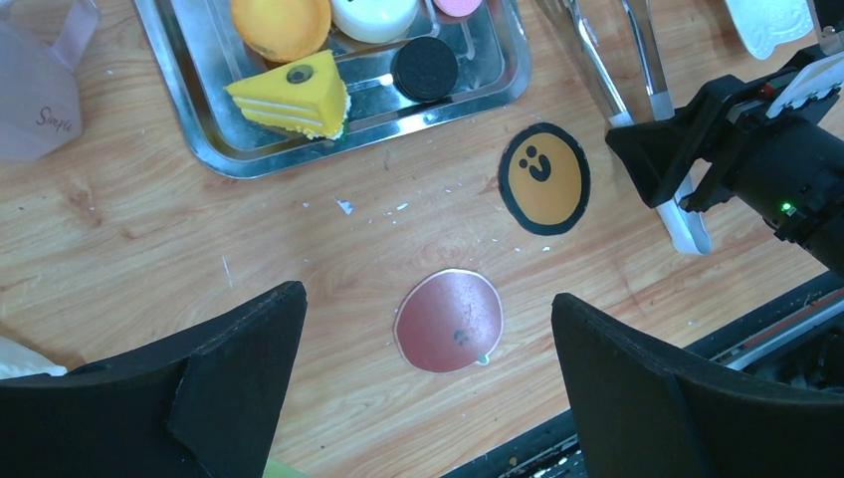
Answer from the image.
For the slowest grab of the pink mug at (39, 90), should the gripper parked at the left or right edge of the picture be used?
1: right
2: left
1

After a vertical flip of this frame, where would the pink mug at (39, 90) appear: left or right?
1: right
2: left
2

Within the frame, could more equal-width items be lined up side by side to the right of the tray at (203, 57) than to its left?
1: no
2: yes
2

